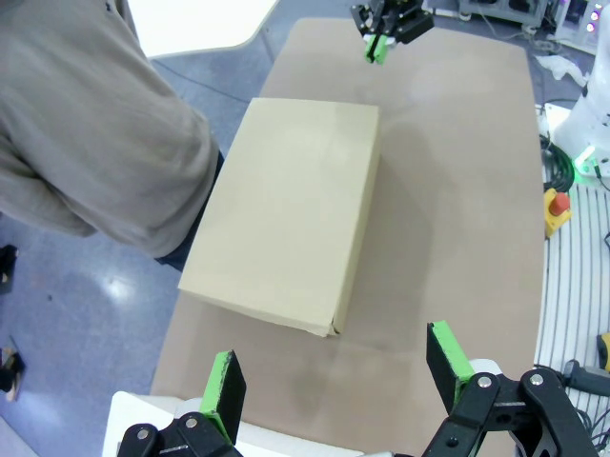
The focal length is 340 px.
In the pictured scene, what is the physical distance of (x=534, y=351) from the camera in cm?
43.5

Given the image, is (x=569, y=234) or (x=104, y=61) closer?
(x=104, y=61)

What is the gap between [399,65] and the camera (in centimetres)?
66.5

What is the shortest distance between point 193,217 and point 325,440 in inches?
17.73

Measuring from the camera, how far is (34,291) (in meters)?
1.672

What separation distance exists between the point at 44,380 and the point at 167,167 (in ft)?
6.141

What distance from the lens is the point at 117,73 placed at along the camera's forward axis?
1.277ft

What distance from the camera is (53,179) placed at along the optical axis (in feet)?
1.230

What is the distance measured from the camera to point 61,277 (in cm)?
167.1

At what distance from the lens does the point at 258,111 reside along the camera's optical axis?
52.3cm

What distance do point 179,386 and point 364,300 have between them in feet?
1.089

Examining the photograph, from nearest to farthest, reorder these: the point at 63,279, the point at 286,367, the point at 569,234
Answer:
1. the point at 286,367
2. the point at 569,234
3. the point at 63,279

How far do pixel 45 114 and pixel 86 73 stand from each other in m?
0.078

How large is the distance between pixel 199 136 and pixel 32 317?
196.1cm

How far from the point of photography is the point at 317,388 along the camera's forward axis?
47.5cm

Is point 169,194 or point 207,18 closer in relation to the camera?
point 169,194

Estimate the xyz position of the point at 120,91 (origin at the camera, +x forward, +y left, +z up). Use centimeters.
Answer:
(40.0, 27.0, 21.8)

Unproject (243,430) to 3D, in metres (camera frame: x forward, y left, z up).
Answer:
(0.414, 0.093, -0.249)

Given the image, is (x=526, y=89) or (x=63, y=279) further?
(x=63, y=279)

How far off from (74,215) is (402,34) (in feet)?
1.803

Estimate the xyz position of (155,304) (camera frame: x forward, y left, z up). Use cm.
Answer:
(152.4, 75.0, -27.7)

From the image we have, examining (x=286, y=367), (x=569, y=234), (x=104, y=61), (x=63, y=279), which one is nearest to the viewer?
(x=104, y=61)

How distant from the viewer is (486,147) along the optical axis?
0.567 meters
